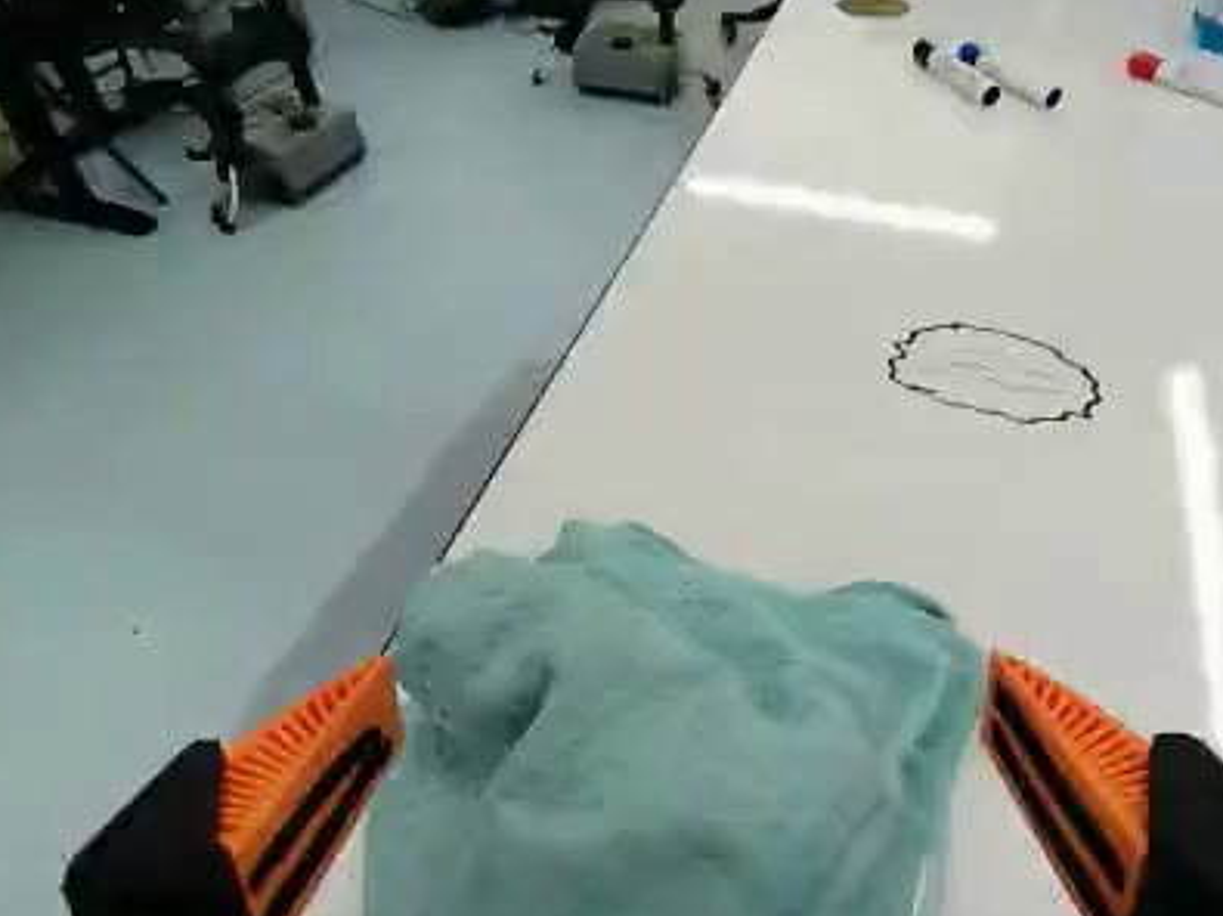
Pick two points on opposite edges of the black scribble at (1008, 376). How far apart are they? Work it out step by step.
Actual size ≈ 10.8 cm
Edge pixels: (892, 346), (1104, 401)
Size in pixels = √((1104 − 892)² + (401 − 346)²) = 219 px
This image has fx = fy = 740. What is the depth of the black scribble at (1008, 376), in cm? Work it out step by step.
Depth = focal length × actual size ÷ size in pixels = 740 × 10.8 ÷ 219 = 36.5 cm
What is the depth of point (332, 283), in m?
1.824
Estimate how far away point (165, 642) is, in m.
1.162
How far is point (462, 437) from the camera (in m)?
1.460
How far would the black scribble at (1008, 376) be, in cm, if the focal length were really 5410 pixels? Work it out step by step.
Depth = focal length × actual size ÷ size in pixels = 5410 × 10.8 ÷ 219 = 266.8 cm
